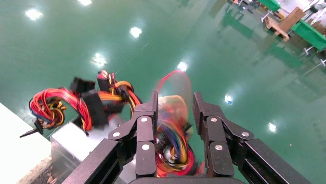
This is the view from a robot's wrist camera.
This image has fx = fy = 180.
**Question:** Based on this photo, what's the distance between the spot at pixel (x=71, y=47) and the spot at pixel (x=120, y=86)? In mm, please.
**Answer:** Somewhere around 1398 millimetres.

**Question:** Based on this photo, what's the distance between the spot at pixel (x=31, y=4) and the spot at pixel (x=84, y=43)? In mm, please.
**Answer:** Somewhere around 567 millimetres.

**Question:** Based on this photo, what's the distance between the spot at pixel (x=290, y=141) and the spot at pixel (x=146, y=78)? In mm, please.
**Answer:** Somewhere around 1750 millimetres.

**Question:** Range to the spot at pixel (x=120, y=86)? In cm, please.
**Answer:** 24.5 centimetres from the camera.

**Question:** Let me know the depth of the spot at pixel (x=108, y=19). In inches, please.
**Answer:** The camera is 72.9 inches from the spot at pixel (x=108, y=19).

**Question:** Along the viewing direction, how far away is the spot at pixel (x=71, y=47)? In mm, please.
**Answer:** Looks like 1417 millimetres.

